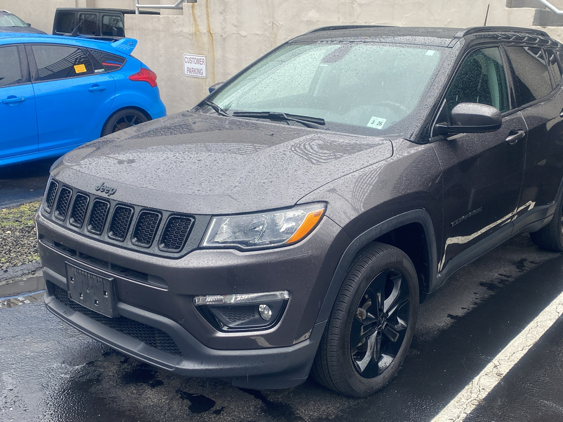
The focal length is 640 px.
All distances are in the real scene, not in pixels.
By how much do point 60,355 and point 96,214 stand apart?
1.11 metres

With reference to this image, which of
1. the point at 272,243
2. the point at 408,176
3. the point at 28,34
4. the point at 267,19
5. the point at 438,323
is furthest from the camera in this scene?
the point at 267,19

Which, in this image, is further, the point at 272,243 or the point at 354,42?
the point at 354,42

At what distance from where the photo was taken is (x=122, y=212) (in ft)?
9.29

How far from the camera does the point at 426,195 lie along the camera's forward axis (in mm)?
3184

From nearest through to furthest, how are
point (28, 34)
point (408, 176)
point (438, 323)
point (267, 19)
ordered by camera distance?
point (408, 176) → point (438, 323) → point (28, 34) → point (267, 19)

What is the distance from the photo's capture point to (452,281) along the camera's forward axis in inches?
185

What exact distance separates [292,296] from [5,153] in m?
5.13

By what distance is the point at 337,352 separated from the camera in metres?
2.86

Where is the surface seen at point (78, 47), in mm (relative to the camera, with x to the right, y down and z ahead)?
(-2337, -1883, 7453)

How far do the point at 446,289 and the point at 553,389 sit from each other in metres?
1.39

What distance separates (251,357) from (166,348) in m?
0.39

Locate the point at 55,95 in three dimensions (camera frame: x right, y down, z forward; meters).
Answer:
(-2.44, -1.25, 7.02)

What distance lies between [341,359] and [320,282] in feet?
1.48

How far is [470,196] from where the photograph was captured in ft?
11.7

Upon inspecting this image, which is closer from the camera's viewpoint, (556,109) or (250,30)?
(556,109)

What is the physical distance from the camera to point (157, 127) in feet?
12.3

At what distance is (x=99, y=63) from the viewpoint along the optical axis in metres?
7.60

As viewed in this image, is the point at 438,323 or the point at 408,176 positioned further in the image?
the point at 438,323

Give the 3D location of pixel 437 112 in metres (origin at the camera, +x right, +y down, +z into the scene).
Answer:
(0.85, -0.54, 3.42)

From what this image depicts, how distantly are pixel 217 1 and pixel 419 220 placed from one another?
6.97 m

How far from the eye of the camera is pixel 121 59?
784cm

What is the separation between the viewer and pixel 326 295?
2.72 m
